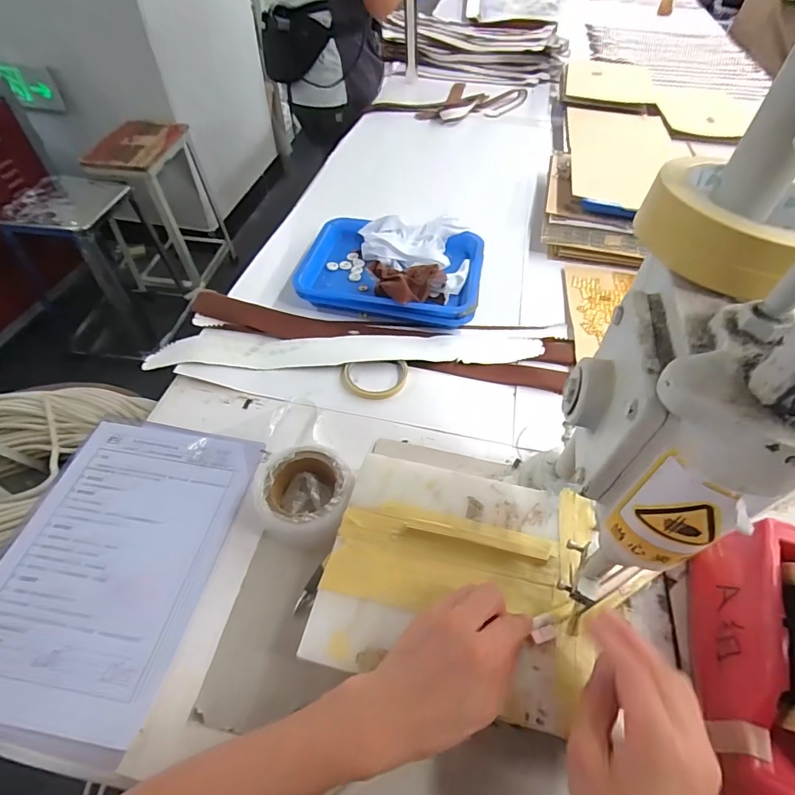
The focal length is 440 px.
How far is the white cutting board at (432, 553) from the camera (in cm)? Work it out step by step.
Edges: (322, 567), (595, 651)
Physical span ≈ 25.6 cm
Span in the image = √((595 − 322)² + (651 − 567)²) = 286 px
Distance from the camera = focal length × physical span ÷ span in the image = 440 × 25.6 ÷ 286 = 39.4 cm
